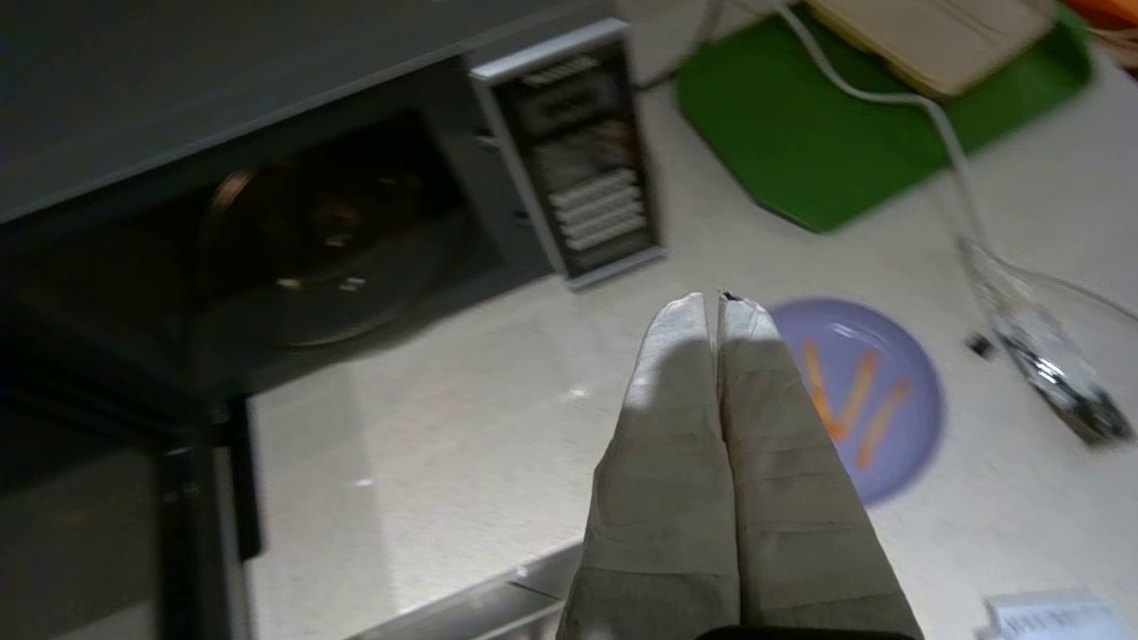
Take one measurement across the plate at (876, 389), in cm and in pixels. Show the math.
True size ≈ 17.4 cm
Edges: (831, 298), (918, 475)
Apparent size = √((918 − 831)² + (475 − 298)²) = 197 px
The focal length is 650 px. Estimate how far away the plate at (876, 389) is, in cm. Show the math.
Depth = focal length × true size / apparent size = 650 × 17.4 / 197 = 57.4 cm
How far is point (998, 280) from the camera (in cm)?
59.4
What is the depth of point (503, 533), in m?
0.584
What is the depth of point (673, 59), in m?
0.761
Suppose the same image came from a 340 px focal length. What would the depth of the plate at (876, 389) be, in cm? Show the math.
Depth = focal length × true size / apparent size = 340 × 17.4 / 197 = 30.0 cm
